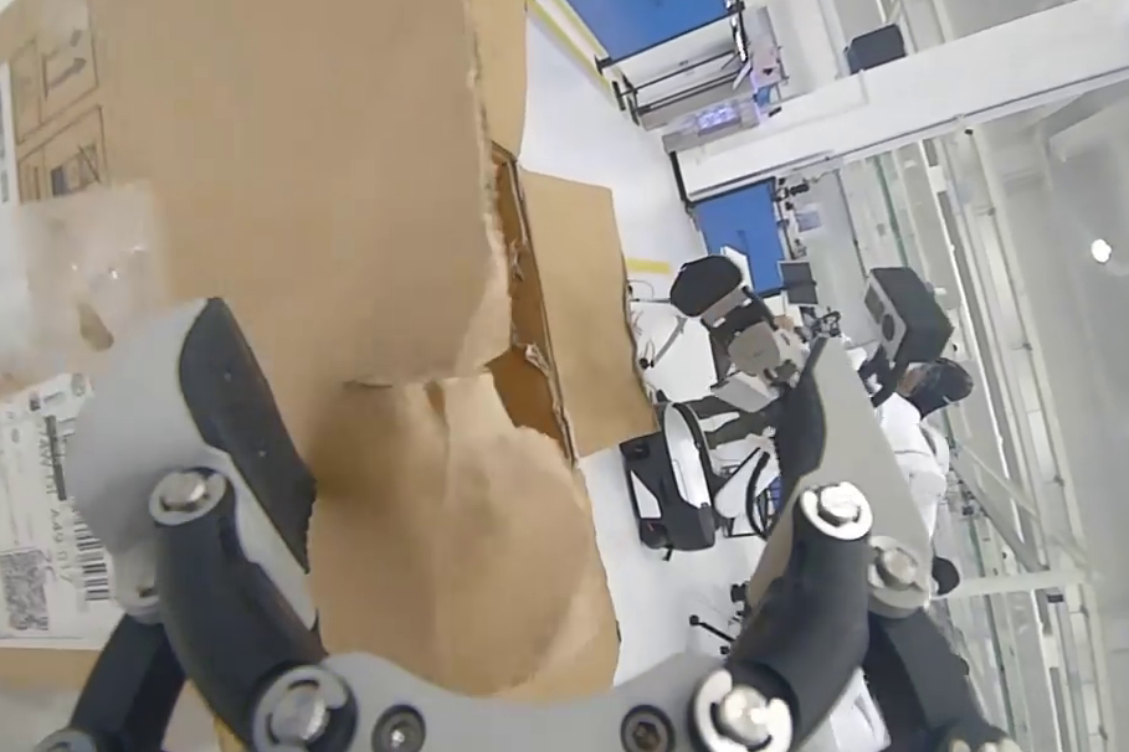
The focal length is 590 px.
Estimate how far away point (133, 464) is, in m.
0.080
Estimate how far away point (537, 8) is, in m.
3.372
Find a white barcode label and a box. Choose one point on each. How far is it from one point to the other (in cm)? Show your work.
White barcode label: pixel (22, 575), depth ≈ 19.1 cm
Box: pixel (282, 37), depth ≈ 13.9 cm
Offset across the image ≈ 19.0 cm
Depth offset = 19.1 − 13.9 = 5.2 cm
Straight-line distance = √(offset across the image² + depth offset²) = √(19.0² + 5.2²) = 19.7 cm
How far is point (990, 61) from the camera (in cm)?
446.3
